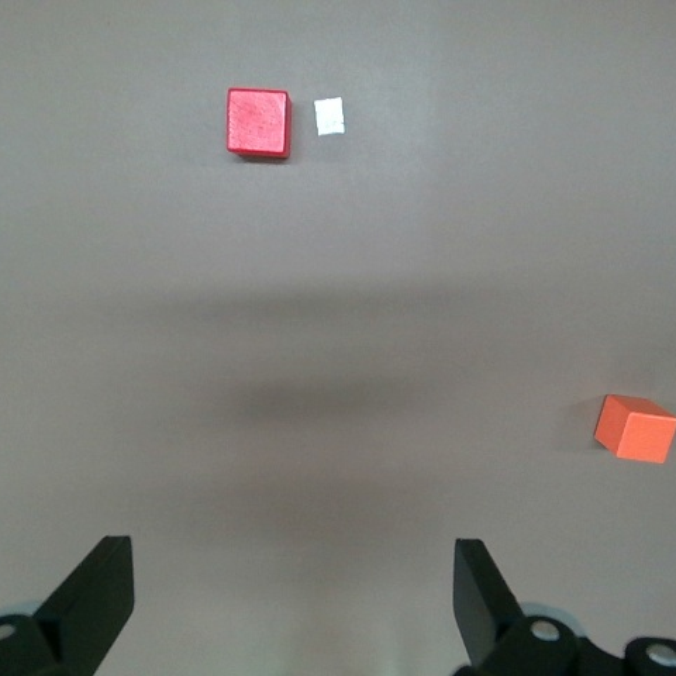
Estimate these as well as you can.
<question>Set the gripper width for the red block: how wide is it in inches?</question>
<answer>~2.1 inches</answer>
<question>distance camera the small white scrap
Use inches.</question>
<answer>~19.1 inches</answer>
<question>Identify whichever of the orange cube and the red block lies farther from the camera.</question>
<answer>The orange cube</answer>
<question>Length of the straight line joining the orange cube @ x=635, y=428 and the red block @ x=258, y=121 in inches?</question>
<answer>~17.5 inches</answer>
